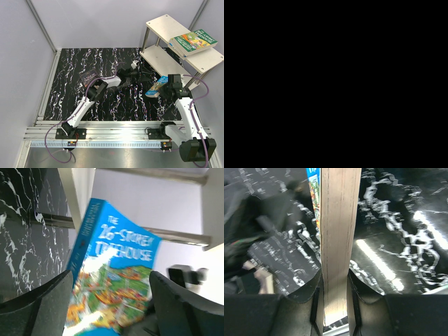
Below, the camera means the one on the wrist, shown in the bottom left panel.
**Which is nearer to the camera, would you say: the blue cover seen at x=114, y=254 or the spot at pixel x=177, y=202?**
The blue cover seen at x=114, y=254.

**what is distance between the spot at pixel x=177, y=202 and the blue cover seen at x=114, y=254**
About 33.8 centimeters.

**From the camera, how far is the spot at pixel x=132, y=197?**
About 47.3 centimeters.

